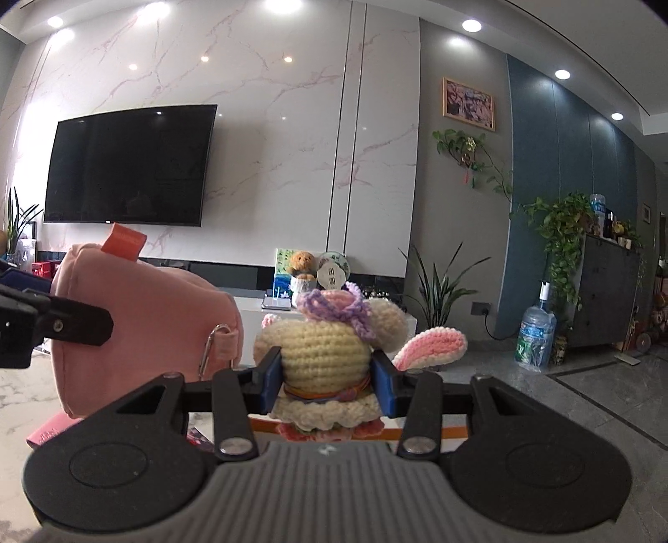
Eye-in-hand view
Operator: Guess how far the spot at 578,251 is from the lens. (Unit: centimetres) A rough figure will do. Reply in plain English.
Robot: Around 170 cm.
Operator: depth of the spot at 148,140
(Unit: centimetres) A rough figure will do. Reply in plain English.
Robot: Maybe 140 cm.
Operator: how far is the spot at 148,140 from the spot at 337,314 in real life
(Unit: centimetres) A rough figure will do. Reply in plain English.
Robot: Estimated: 181 cm.
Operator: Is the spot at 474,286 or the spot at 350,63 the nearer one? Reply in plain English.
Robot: Pretty sure it's the spot at 350,63.
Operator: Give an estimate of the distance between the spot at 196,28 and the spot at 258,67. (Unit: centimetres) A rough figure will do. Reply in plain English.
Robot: I get 60 cm.
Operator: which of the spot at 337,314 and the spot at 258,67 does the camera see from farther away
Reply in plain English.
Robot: Looks like the spot at 258,67.
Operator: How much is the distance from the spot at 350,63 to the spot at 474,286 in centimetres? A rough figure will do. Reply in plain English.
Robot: Around 165 cm, point to point.
